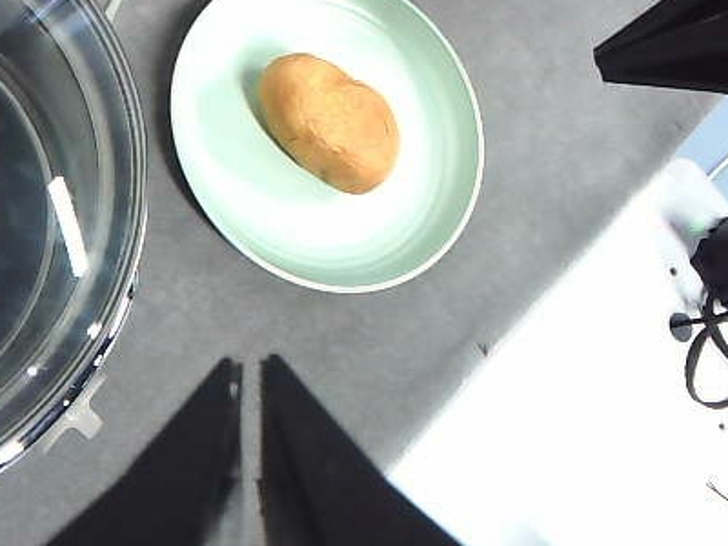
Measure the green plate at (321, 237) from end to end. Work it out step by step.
Actual size ≈ 20.3 cm
Endpoints: (207, 7), (447, 248)
Size in pixels = sqrt((447 - 207)^2 + (248 - 7)^2) = 340 px
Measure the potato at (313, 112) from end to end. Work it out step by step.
Actual size ≈ 9.1 cm
Endpoints: (261, 79), (393, 163)
Size in pixels = sqrt((393 - 261)^2 + (163 - 79)^2) = 156 px
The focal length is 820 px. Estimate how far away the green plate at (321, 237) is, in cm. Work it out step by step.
Distance = focal length * actual size / size in pixels = 820 * 20.3 / 340 = 49.0 cm
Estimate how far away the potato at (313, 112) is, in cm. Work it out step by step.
Distance = focal length * actual size / size in pixels = 820 * 9.1 / 156 = 47.8 cm
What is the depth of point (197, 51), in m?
0.486
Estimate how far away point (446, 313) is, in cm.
51.2
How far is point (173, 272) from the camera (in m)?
0.460
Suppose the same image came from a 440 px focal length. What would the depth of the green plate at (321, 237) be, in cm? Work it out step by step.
Distance = focal length * actual size / size in pixels = 440 * 20.3 / 340 = 26.3 cm
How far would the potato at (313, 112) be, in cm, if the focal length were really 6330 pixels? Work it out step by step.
Distance = focal length * actual size / size in pixels = 6330 * 9.1 / 156 = 369.2 cm
